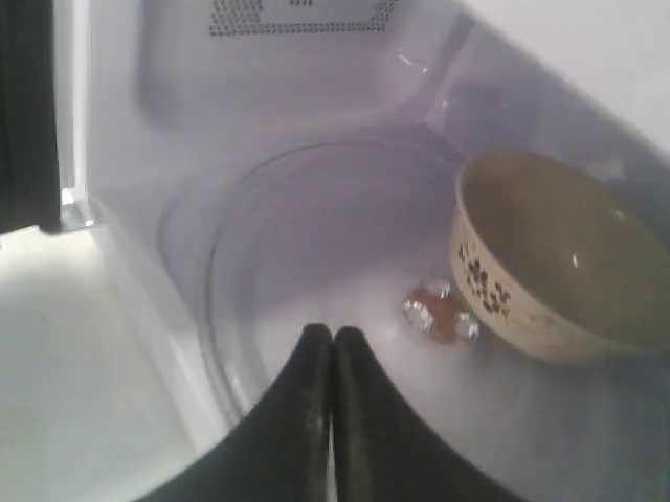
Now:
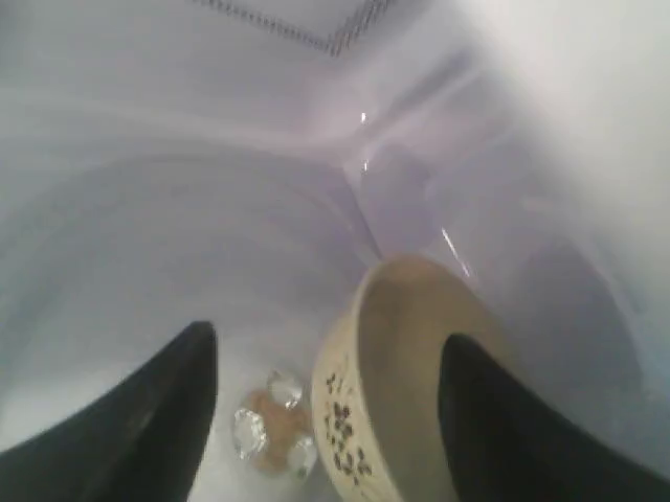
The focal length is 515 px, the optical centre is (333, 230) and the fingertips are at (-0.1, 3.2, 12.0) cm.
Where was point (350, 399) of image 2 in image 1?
[476, 252]
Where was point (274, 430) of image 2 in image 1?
[437, 311]
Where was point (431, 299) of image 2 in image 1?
[528, 183]
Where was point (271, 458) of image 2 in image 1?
[442, 331]
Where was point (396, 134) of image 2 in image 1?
[455, 74]
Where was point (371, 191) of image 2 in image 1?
[457, 129]
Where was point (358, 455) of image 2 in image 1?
[497, 289]
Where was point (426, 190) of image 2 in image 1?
[501, 106]
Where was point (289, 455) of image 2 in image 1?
[456, 328]
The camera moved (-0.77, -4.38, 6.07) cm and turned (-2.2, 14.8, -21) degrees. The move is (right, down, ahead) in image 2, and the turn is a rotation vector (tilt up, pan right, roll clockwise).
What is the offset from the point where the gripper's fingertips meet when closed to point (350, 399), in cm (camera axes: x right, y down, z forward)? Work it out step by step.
Same point in image 1: (476, 252)
Lens distortion: small
Corrected for the turn = (476, 252) rotated by (2.2, -14.8, 21) degrees = (329, 256)
Disparity in y = 256 − 399 = -143 px
Pixels from centre = 256 − 230 = 26 px
Depth = (focal length × move down − pixels from centre × move ahead) ÷ disparity = (515 × (-4.38) − 26 × 6.07) ÷ (-143) = (-2255.7 − 157.82) ÷ (-143) = -2413.52 ÷ (-143) = 16.9 cm
Right of the camera = (x − centre x) × depth ÷ focal length = (350 − 333) × 16.9 ÷ 515 = 0.6 cm
Down from the camera = (y − centre y) × depth ÷ focal length = (399 − 230) × 16.9 ÷ 515 = 5.5 cm
From the fingertips = (right, down, depth) − fingertips = (0.6, 5.5, 16.9) − (-0.1, 3.2, 12.0) = (0.7, 2.3, 4.9) cm
If I closed now, would that point be between the fingertips? no
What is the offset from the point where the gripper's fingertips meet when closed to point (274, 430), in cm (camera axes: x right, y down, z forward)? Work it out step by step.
Same point in image 1: (437, 311)
Lens distortion: small
Corrected for the turn = (437, 311) rotated by (2.2, -14.8, 21) degrees = (274, 298)
Disparity in y = 298 − 430 = -132 px
Pixels from centre = 298 − 230 = 68 px
Depth = (focal length × move down − pixels from centre × move ahead) ÷ disparity = (515 × (-4.38) − 68 × 6.07) ÷ (-132) = (-2255.7 − 412.76) ÷ (-132) = -2668.46 ÷ (-132) = 20.2 cm
Right of the camera = (x − centre x) × depth ÷ focal length = (274 − 333) × 20.2 ÷ 515 = -2.3 cm
Down from the camera = (y − centre y) × depth ÷ focal length = (430 − 230) × 20.2 ÷ 515 = 7.8 cm
From the fingertips = (right, down, depth) − fingertips = (-2.3, 7.8, 20.2) − (-0.1, 3.2, 12.0) = (-2.2, 4.6, 8.2) cm
If I closed now, would that point be between the fingertips? no
